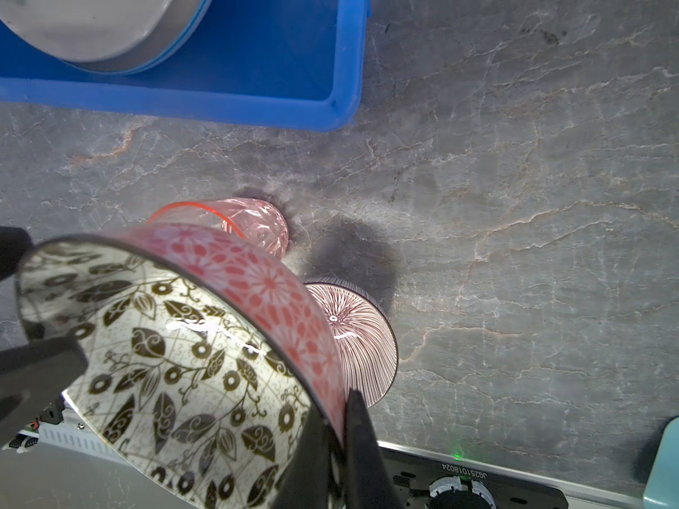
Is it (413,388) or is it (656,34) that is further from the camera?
(413,388)

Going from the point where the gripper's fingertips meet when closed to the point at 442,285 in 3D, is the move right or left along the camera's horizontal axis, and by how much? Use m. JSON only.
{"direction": "right", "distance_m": 0.092}

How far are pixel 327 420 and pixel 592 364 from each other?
11.38 inches

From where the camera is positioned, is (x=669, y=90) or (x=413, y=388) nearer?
(x=669, y=90)

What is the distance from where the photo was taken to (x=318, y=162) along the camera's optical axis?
237mm

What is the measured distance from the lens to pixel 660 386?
9.82 inches

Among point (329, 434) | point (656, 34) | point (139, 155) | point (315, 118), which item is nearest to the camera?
point (329, 434)

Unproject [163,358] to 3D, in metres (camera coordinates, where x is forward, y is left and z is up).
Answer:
(0.135, 0.083, -0.046)

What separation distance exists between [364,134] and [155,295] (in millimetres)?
177

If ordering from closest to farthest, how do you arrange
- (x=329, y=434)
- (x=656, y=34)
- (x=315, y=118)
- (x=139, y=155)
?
(x=329, y=434) < (x=315, y=118) < (x=656, y=34) < (x=139, y=155)

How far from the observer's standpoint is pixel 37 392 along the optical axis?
0.087 metres

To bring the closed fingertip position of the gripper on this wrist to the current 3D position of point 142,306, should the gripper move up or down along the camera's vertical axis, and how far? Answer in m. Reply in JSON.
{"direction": "up", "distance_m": 0.026}

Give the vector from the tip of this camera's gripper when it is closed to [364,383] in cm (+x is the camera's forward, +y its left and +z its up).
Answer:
(14.3, -2.3, -5.1)

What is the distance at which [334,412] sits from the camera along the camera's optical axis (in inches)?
3.02

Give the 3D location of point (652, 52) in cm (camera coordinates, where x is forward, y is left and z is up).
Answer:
(18.4, -20.3, 12.3)

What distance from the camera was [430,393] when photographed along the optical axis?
0.942 ft

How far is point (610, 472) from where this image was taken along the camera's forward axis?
11.12 inches

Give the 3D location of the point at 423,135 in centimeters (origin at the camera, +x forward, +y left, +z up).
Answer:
(21.9, -6.5, 8.6)

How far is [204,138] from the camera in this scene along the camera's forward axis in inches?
9.70

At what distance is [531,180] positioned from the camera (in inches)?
8.54

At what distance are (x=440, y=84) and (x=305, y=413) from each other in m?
0.217

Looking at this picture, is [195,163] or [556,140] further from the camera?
[195,163]

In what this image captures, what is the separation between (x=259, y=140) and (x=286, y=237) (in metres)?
0.080

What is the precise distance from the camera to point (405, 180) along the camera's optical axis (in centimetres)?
23.0

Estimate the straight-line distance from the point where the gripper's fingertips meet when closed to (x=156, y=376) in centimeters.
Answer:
9.1

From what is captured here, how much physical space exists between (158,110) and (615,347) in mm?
370

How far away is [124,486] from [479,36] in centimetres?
64.6
